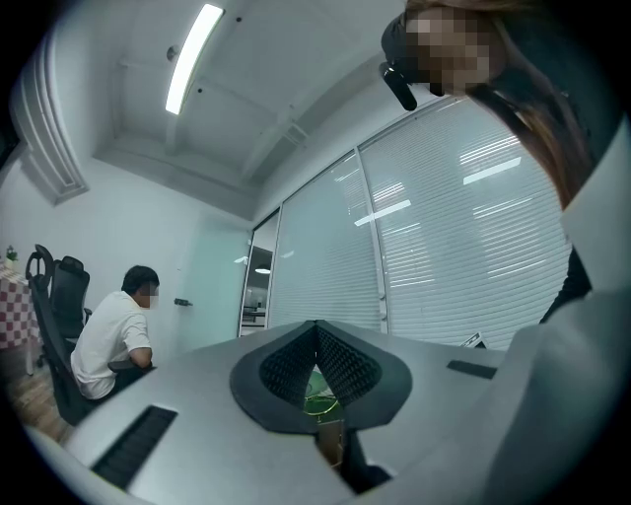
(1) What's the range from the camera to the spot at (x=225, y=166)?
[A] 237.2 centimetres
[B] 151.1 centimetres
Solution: A
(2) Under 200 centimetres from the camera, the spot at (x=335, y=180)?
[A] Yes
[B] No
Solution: A
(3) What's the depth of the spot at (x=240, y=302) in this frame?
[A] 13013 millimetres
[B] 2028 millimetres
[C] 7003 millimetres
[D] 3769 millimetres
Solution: B
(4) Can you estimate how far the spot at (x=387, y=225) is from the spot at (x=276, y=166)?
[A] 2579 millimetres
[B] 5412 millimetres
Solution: A
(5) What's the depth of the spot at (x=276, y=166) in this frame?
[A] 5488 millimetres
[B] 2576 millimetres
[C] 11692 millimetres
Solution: B
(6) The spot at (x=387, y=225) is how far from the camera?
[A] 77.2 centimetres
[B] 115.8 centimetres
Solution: A
